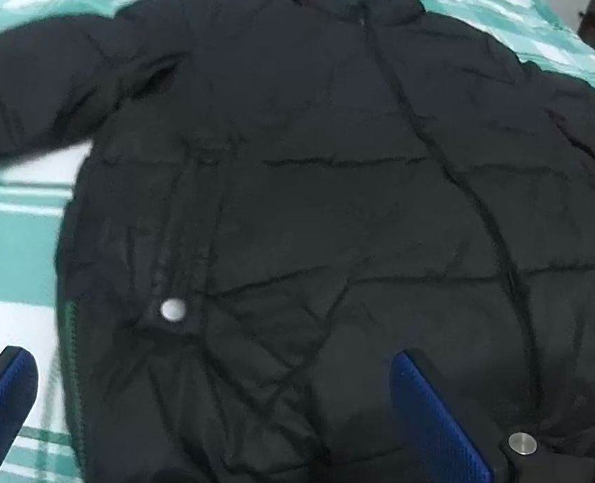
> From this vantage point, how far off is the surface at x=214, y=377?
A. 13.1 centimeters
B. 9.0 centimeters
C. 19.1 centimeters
C.
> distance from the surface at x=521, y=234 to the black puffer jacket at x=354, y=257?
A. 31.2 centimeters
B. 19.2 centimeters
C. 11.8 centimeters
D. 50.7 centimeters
C.
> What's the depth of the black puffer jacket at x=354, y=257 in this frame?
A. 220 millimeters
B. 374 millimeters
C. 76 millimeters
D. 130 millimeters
A.
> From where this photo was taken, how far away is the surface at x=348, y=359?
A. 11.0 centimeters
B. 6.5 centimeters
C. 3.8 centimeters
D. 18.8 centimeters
D.
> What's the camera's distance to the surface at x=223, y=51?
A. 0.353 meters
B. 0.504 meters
A.
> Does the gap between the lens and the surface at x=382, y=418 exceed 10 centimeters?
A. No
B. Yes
B.
